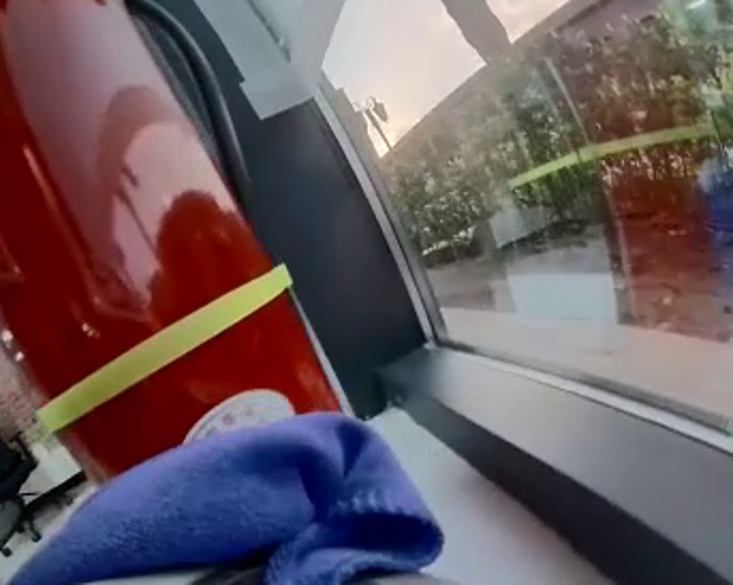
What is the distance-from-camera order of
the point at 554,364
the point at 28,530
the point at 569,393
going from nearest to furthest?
the point at 569,393 < the point at 554,364 < the point at 28,530

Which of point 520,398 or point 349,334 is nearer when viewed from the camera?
point 520,398

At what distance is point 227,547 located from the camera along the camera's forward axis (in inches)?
2.63

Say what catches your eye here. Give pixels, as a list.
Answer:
- dark-framed window (631, 167)

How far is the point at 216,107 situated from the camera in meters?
0.179

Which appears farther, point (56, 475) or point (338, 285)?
point (56, 475)

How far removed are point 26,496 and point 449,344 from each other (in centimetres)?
322.4

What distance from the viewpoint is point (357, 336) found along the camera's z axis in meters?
0.359

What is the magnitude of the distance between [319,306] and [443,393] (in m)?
0.156

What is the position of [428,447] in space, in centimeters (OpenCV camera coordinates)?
(6.3, 14.0, 28.0)

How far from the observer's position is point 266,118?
329 mm

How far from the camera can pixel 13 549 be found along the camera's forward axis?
83.2 centimetres

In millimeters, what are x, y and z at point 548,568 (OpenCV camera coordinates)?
(112, 141, 131)

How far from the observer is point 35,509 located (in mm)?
1241

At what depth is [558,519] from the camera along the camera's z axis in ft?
0.487

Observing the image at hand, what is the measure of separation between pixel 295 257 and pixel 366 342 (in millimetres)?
121

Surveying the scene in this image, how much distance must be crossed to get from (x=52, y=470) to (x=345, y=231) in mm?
3088

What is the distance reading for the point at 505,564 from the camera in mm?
144
